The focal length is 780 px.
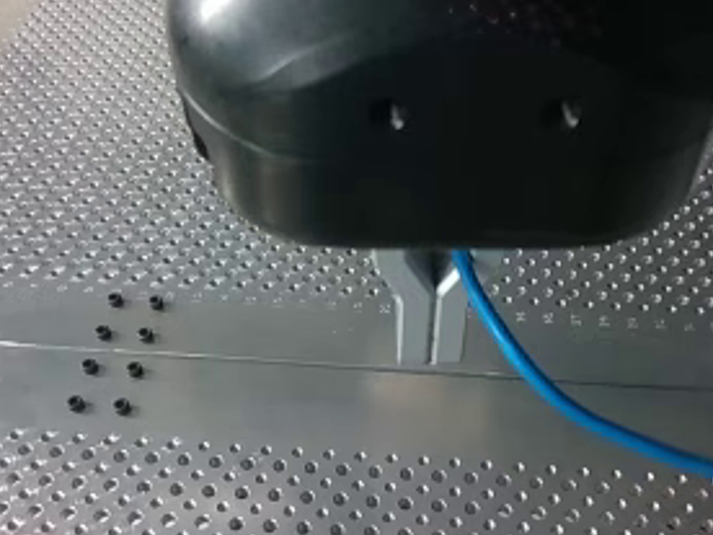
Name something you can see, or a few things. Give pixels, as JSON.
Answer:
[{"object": "cable", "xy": [595, 427]}]

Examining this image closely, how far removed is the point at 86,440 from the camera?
0.50 m

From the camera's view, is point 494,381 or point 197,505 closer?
point 197,505

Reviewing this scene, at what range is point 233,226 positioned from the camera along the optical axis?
635 millimetres

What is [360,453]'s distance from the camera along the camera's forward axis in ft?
1.62

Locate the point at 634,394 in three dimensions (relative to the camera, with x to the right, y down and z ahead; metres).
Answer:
(0.188, 0.086, 0.524)

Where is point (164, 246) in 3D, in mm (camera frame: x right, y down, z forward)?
(-150, -16, 618)

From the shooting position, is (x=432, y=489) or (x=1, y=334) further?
(x=1, y=334)

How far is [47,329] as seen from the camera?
1.842ft

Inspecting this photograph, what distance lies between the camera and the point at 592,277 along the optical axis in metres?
0.60

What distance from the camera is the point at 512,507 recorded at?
46.7cm

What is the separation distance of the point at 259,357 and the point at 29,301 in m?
0.18

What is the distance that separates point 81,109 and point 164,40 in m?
0.13

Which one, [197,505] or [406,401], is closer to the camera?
[197,505]

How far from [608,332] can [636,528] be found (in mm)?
150

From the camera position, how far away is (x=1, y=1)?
0.87 m

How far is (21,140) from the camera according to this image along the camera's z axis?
70.8cm

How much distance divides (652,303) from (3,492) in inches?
18.05
